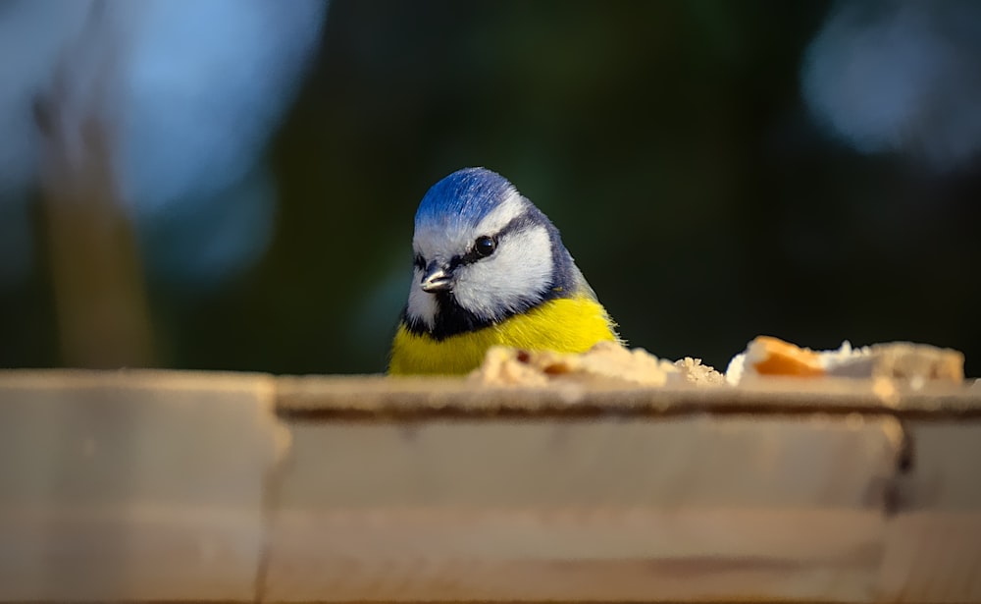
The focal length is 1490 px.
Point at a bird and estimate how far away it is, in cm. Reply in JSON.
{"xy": [490, 280], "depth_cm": 28.8}
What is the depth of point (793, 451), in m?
0.162
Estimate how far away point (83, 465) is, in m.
0.159
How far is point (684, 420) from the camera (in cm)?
16.2
